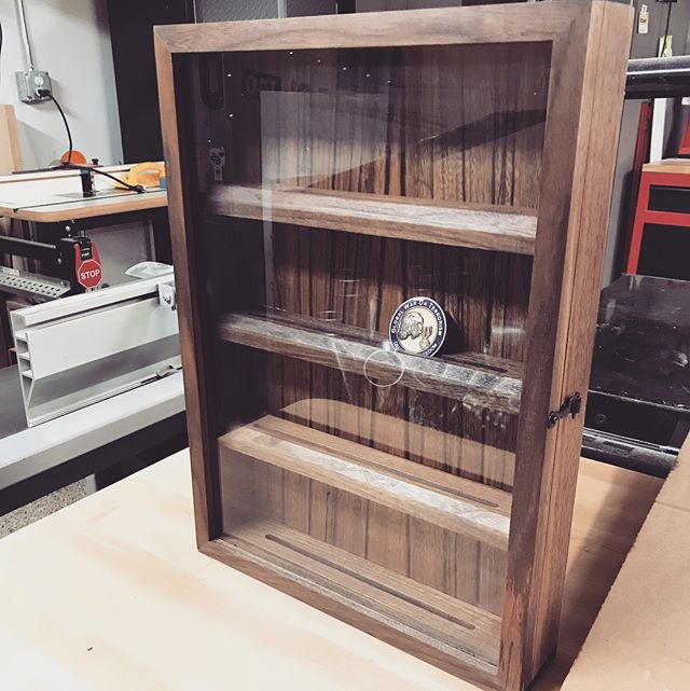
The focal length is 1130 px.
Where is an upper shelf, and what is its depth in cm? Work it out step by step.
Pixel: (383, 215)
Endpoints: (208, 198), (535, 234)
Apparent size = √((535 - 208)² + (234 - 198)²) = 329 px
Physical size ≈ 22.8 cm
Distance = focal length · physical size / apparent size = 1130 · 22.8 / 329 = 78.3 cm
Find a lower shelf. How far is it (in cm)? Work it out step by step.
Pixel: (376, 478)
Endpoints: (232, 430), (508, 521)
Apparent size = √((508 - 232)² + (521 - 430)²) = 291 px
Physical size ≈ 22.1 cm
Distance = focal length · physical size / apparent size = 1130 · 22.1 / 291 = 85.8 cm
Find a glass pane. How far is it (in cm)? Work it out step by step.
Pixel: (346, 320)
Endpoints: (355, 53), (394, 626)
Apparent size = √((394 - 355)² + (626 - 53)²) = 574 px
Physical size ≈ 44.1 cm
Distance = focal length · physical size / apparent size = 1130 · 44.1 / 574 = 86.8 cm
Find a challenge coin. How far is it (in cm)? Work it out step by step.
Pixel: (417, 327)
Endpoints: (398, 349), (438, 303)
Apparent size = √((438 - 398)² + (349 - 303)²) = 61 px
Physical size ≈ 4.6 cm
Distance = focal length · physical size / apparent size = 1130 · 4.6 / 61 = 85.2 cm
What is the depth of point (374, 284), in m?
0.88
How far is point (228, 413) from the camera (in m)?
0.94
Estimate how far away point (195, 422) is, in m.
0.91
